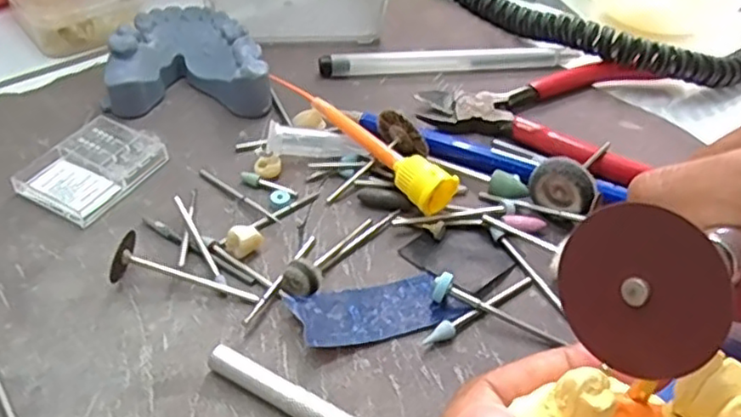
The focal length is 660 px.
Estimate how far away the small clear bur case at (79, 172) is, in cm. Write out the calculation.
Edges: (10, 181), (169, 157)
Physical span: about 6.0 cm
Apparent span = sqrt((169 - 10)^2 + (181 - 157)^2) = 161 px
Depth = focal length * physical span / apparent span = 660 * 6.0 / 161 = 24.6 cm
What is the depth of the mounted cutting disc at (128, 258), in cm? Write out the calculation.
Edges: (108, 275), (258, 297)
Physical span: about 4.8 cm
Apparent span = sqrt((258 - 108)^2 + (297 - 275)^2) = 152 px
Depth = focal length * physical span / apparent span = 660 * 4.8 / 152 = 20.8 cm
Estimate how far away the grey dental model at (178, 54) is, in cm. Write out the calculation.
Edges: (104, 68), (268, 68)
Physical span: about 7.0 cm
Apparent span = 268 - 104 = 164 px
Depth = focal length * physical span / apparent span = 660 * 7.0 / 164 = 28.2 cm
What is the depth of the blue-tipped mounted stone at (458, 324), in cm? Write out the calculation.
Edges: (424, 345), (526, 277)
Physical span: about 4.0 cm
Apparent span = sqrt((526 - 424)^2 + (345 - 277)^2) = 123 px
Depth = focal length * physical span / apparent span = 660 * 4.0 / 123 = 21.5 cm
